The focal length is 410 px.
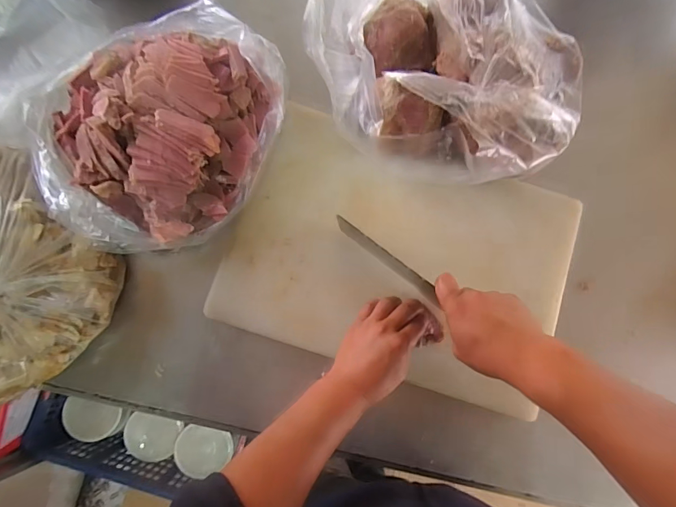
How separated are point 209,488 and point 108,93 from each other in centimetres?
43.6

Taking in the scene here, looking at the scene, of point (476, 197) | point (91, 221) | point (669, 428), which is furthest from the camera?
point (476, 197)

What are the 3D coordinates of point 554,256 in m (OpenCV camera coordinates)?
(0.298, 0.005, 0.552)

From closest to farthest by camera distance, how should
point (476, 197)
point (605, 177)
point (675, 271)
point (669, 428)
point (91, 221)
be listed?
point (669, 428), point (91, 221), point (476, 197), point (675, 271), point (605, 177)

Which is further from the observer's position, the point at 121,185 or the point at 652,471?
the point at 121,185

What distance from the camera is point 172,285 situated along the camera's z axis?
0.53 meters

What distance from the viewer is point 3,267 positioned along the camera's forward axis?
17.87 inches

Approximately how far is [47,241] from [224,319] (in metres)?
0.21

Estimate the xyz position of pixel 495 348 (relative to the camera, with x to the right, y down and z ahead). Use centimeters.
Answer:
(15.1, 9.1, 38.3)

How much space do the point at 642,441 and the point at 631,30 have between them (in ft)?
2.96

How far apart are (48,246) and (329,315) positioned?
0.33 meters

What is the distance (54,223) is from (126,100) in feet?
0.54

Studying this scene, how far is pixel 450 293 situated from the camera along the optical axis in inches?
16.92

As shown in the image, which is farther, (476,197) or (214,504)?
(476,197)

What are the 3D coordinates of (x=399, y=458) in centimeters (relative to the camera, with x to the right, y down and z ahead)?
(8.1, 26.4, 51.5)

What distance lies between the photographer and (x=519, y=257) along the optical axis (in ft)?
1.83

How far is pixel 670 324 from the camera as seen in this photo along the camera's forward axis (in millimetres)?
878

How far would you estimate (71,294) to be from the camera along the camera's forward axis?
483mm

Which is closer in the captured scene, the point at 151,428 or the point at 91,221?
the point at 91,221

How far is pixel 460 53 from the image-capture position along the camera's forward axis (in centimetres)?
49.5

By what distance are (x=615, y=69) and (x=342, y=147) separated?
73.6 cm

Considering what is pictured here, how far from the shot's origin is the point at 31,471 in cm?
93.9

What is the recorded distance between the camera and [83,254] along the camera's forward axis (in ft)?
1.60
